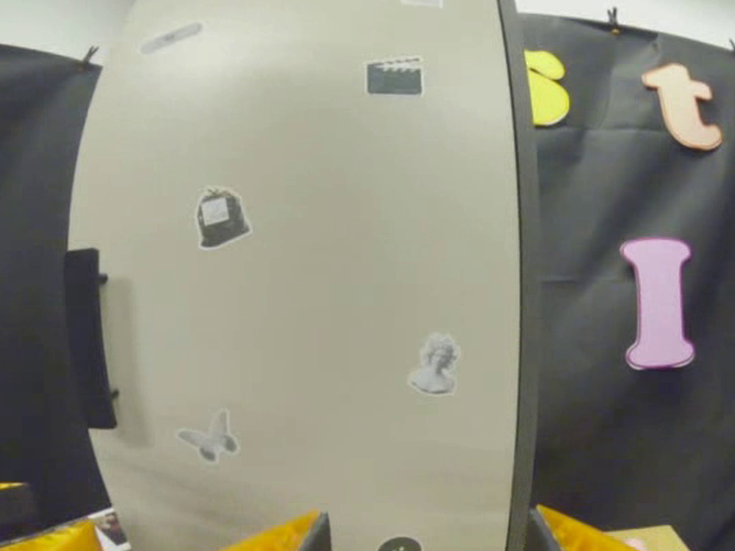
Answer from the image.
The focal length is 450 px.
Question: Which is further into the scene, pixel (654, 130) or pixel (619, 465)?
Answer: pixel (654, 130)

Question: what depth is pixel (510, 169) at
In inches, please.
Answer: 13.8

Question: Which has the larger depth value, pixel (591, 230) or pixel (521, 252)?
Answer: pixel (591, 230)

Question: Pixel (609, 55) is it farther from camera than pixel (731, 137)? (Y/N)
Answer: Y

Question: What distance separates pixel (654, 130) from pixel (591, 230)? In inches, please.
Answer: 14.4

